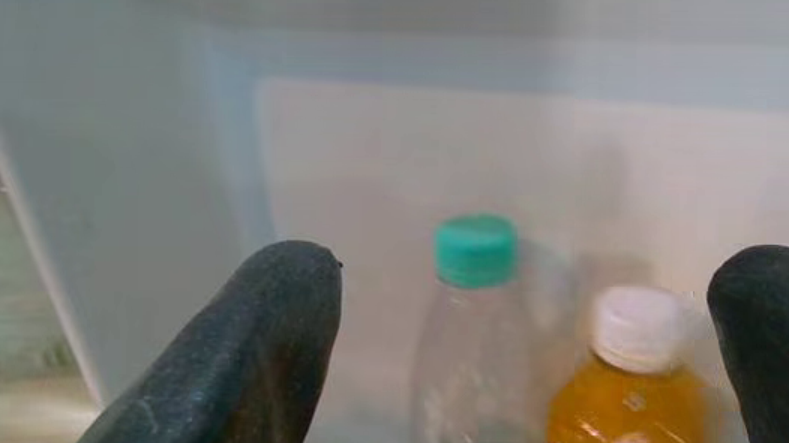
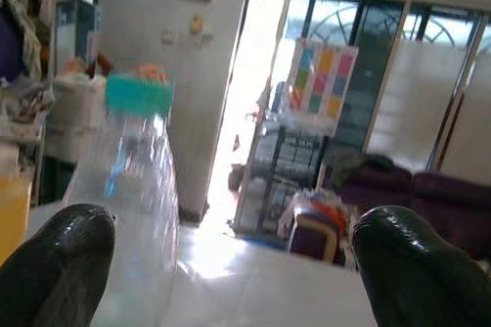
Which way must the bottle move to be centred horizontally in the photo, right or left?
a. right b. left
a
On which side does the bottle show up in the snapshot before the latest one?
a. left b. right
b
